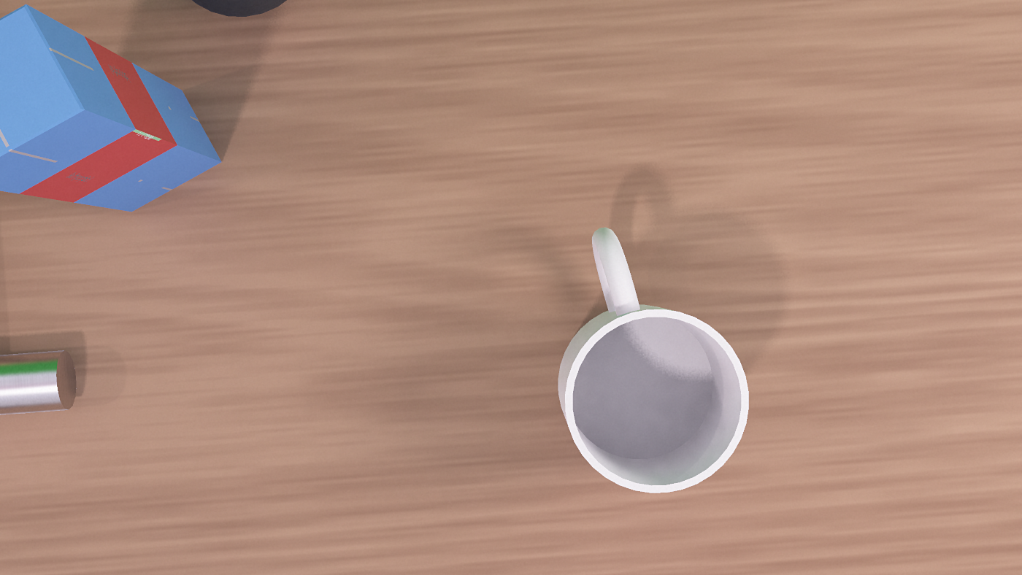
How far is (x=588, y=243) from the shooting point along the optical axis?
0.62 m

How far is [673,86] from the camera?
62.4 cm

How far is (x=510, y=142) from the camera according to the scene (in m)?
0.62

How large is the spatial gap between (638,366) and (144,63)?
26.6 centimetres

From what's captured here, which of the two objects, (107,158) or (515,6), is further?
(515,6)

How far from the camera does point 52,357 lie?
605 millimetres

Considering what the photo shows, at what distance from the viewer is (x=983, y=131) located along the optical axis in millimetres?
624

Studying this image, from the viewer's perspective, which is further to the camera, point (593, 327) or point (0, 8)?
point (0, 8)

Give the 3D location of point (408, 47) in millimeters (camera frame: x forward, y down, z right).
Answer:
(624, -111, -47)

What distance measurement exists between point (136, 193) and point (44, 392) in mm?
98

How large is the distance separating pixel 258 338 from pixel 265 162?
0.267 feet

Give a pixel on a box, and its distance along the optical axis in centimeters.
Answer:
(89, 120), 43.8 centimeters

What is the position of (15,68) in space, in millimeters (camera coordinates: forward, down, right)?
(423, -68, -154)

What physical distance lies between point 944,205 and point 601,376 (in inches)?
6.95

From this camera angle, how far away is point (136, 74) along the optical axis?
53.8 cm

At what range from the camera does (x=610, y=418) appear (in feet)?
2.04

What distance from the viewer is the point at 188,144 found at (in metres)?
0.57

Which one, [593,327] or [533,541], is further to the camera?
[533,541]
